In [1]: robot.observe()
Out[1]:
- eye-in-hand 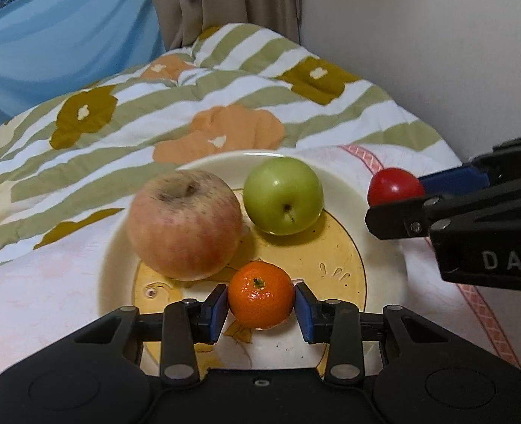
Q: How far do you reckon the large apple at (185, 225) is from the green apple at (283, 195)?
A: Approximately 6.4 cm.
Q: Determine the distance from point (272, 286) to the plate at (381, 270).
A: Approximately 7.8 cm.
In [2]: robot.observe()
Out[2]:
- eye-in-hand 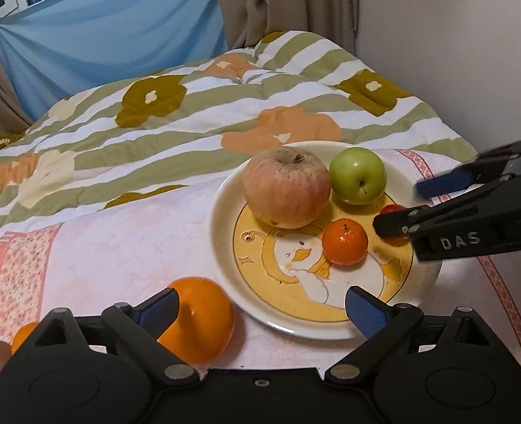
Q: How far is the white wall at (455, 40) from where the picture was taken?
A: Approximately 61.6 cm.
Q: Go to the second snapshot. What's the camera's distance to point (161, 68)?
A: Approximately 122.9 cm.
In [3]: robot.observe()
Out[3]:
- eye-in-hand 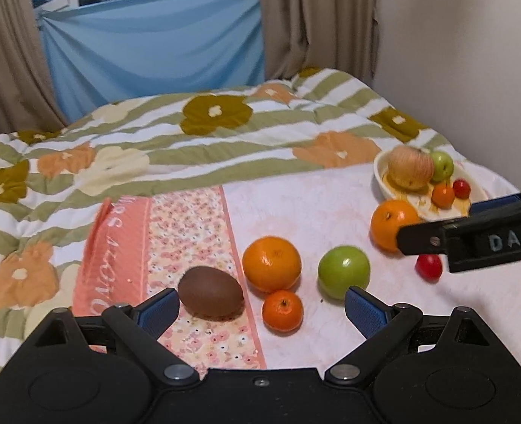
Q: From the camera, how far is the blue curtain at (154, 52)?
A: Approximately 121.6 cm.
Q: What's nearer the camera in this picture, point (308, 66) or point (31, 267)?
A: Point (31, 267).
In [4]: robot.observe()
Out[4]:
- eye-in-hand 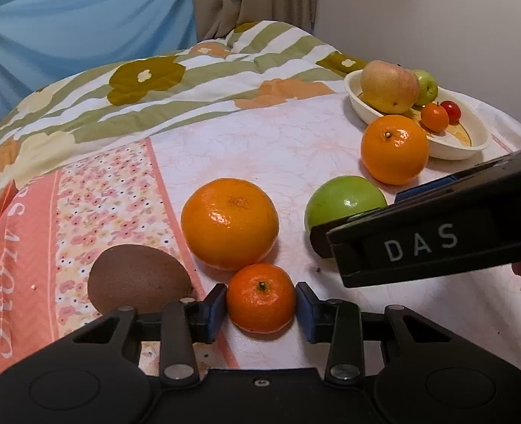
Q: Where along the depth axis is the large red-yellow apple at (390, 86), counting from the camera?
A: Approximately 26.9 cm.
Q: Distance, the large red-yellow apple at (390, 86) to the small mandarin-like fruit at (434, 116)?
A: Approximately 6.6 cm.
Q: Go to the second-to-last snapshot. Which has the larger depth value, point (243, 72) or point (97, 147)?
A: Point (243, 72).
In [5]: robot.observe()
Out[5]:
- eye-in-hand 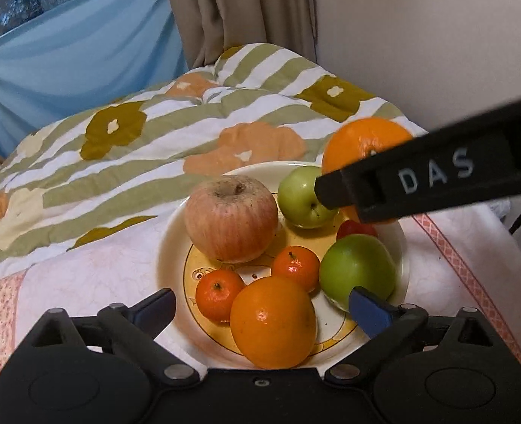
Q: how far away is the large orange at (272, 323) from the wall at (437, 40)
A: Approximately 90.6 cm.
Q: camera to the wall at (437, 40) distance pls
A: Approximately 60.4 cm.
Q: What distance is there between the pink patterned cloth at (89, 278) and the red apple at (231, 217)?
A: Approximately 17.6 cm.
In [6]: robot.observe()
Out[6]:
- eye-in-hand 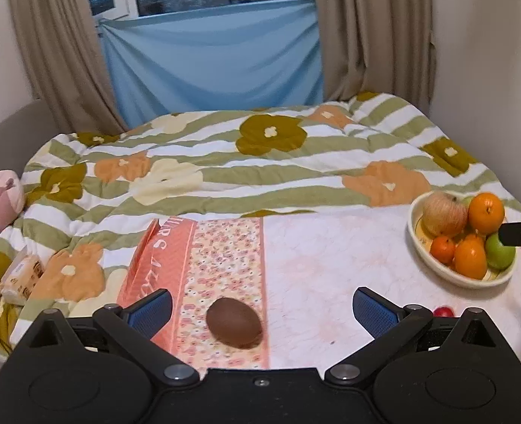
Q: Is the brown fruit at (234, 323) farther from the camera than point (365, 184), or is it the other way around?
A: Point (365, 184).
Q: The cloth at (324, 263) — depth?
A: Approximately 36.8 cm.
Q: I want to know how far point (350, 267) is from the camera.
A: Approximately 35.8 cm.
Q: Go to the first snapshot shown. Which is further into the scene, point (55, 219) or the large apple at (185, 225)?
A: Point (55, 219).
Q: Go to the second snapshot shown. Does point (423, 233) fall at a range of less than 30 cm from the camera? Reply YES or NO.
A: YES.
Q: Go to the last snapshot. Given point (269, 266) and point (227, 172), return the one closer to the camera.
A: Point (269, 266).
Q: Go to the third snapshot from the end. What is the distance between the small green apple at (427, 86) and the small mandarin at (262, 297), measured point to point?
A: Approximately 35.1 cm.
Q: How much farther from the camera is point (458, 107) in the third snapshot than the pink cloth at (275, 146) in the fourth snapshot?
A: 65.3 cm.
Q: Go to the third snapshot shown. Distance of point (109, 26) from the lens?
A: Approximately 104.0 cm.
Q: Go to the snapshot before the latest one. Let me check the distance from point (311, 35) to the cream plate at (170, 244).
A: Approximately 133.0 cm.
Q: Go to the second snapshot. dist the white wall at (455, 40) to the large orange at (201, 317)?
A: Approximately 102.1 cm.
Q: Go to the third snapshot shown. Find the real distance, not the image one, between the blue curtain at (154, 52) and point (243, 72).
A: Approximately 50.9 cm.
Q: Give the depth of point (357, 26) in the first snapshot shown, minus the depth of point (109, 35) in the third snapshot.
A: -24.0 cm.
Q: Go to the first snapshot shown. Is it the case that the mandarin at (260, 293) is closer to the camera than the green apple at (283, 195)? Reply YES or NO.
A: YES.
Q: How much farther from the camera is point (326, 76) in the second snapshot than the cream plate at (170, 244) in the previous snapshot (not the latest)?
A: 63.4 cm.
